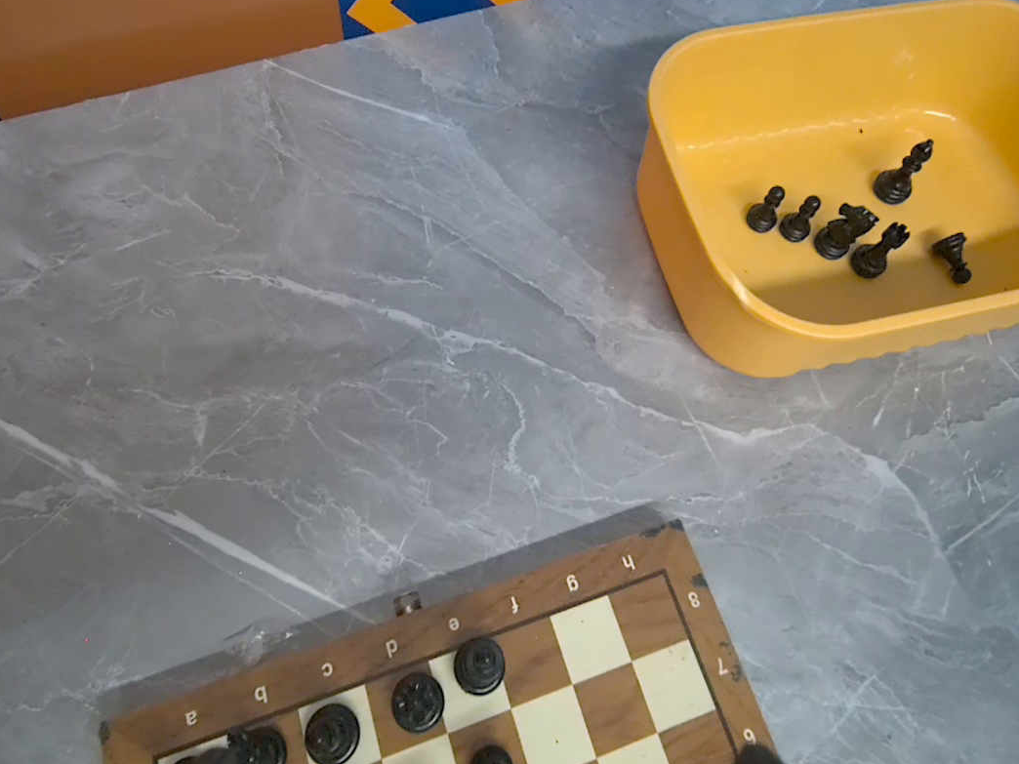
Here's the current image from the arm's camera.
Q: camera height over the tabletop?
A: The camera is at 28.9 centimeters.
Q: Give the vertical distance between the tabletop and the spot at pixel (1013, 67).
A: Its height is 4.6 centimeters.
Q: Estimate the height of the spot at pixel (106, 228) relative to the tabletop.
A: It's 0.0 centimeters up.
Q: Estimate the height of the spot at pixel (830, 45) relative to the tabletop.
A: Its height is 5.3 centimeters.
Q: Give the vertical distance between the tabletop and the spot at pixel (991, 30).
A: Its height is 5.6 centimeters.
